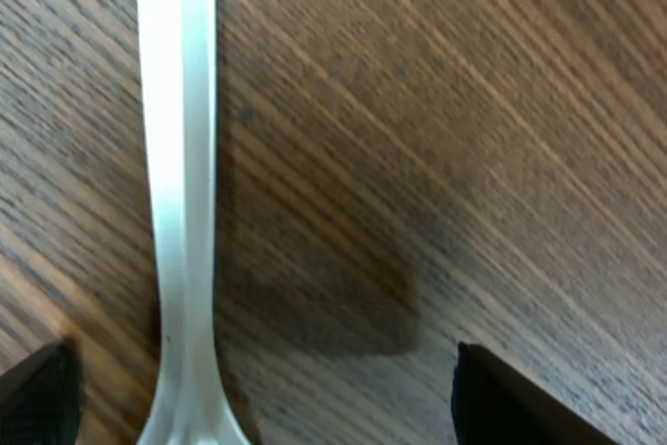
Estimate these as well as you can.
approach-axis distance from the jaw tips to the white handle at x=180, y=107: 1.5 centimeters
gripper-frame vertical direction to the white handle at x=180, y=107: up
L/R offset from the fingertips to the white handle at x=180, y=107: left 1.3 centimeters
